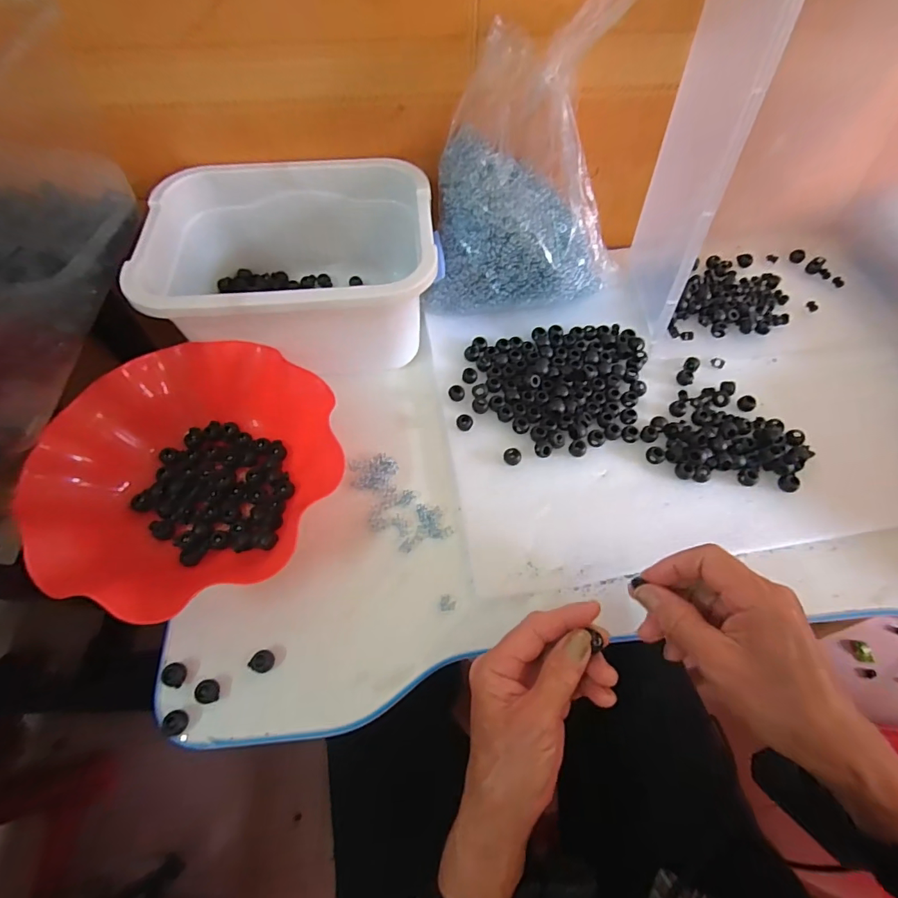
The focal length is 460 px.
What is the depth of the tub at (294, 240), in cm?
43.8
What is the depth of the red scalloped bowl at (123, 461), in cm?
37.0
